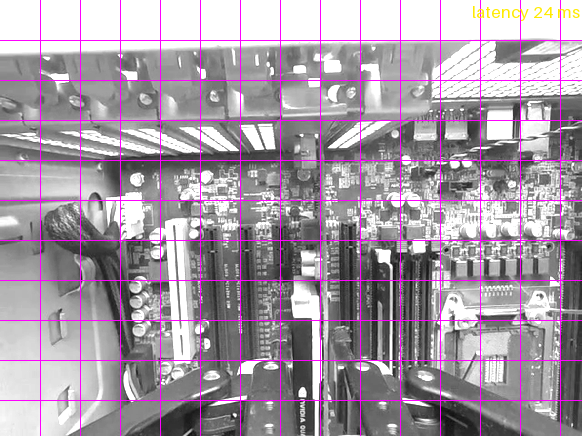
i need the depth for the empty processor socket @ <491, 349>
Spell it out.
Nine inches

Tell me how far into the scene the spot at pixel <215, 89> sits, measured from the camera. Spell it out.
Four inches

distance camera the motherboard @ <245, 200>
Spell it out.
Nine inches

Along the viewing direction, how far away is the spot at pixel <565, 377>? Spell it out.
Nine inches

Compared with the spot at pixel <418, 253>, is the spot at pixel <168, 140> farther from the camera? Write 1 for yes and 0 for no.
0

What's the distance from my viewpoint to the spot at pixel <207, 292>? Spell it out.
Nine inches

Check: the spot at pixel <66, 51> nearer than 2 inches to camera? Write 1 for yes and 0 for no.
0

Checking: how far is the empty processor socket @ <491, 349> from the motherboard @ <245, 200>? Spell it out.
Seven inches

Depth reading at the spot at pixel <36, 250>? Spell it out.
Six inches

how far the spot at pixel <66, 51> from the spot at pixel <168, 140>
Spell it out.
Three inches

